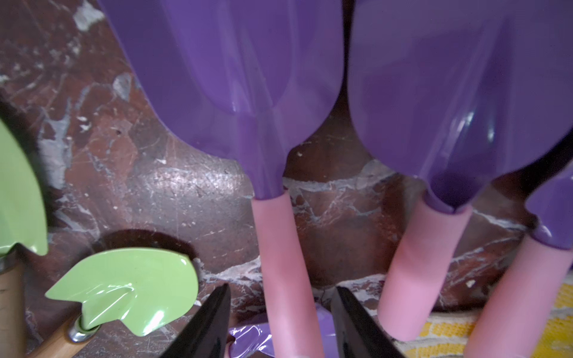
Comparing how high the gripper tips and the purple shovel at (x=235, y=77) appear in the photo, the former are lower.
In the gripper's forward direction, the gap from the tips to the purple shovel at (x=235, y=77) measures 2.3cm.
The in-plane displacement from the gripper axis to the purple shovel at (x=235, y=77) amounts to 1.8cm to the left and 8.6cm up.
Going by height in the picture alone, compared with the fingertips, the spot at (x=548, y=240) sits higher.
